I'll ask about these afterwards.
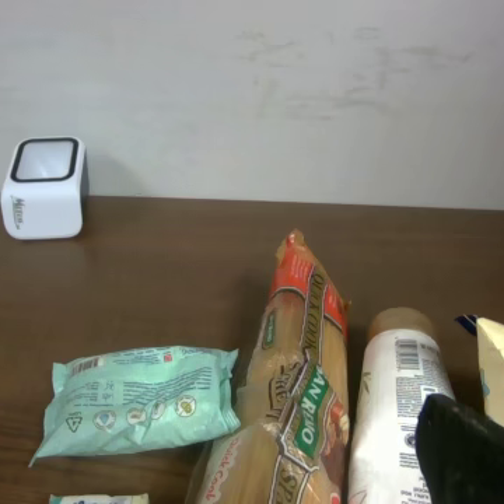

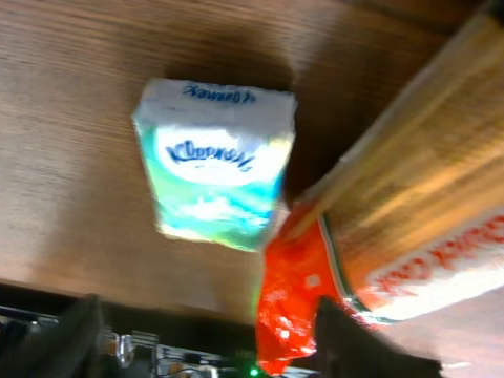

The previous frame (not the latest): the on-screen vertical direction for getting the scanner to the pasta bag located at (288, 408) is down
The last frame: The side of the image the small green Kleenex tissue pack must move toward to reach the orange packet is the right.
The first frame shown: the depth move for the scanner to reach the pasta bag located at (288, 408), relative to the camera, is closer
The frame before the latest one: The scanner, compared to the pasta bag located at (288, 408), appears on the left side in the image.
